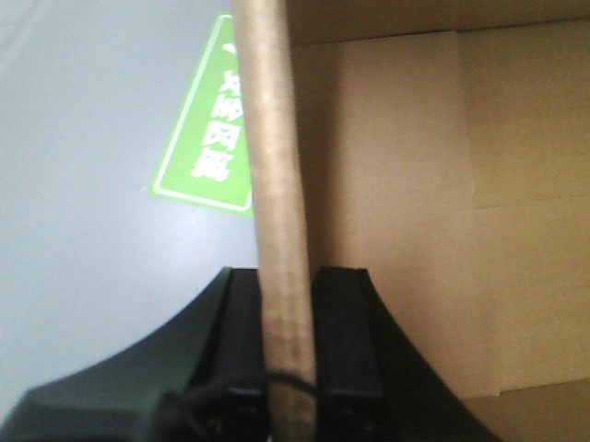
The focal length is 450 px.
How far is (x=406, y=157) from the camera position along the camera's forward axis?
31.3 centimetres

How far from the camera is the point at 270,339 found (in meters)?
0.089

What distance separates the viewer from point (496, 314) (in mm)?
310

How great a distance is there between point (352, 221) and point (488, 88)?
0.460 feet

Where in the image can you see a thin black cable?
[277, 375]

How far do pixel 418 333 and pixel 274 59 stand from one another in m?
0.255

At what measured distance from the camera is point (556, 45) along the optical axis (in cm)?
34.0

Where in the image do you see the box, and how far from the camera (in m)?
(414, 185), 0.312 m

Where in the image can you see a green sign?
(207,138)

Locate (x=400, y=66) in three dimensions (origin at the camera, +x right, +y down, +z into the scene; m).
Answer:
(0.081, -0.093, 0.317)

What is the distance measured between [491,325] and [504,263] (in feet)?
0.141

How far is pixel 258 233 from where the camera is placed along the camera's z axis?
3.84 inches

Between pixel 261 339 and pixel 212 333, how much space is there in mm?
12

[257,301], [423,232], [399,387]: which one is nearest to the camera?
[399,387]

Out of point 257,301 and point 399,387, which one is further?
point 257,301

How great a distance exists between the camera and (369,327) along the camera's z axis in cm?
9.1

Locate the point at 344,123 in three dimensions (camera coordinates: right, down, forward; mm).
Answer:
(43, -54, 318)

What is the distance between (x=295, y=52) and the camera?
317mm

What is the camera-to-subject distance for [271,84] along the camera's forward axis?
0.314ft

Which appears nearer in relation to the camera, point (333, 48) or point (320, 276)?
point (320, 276)

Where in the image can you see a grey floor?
(83,185)
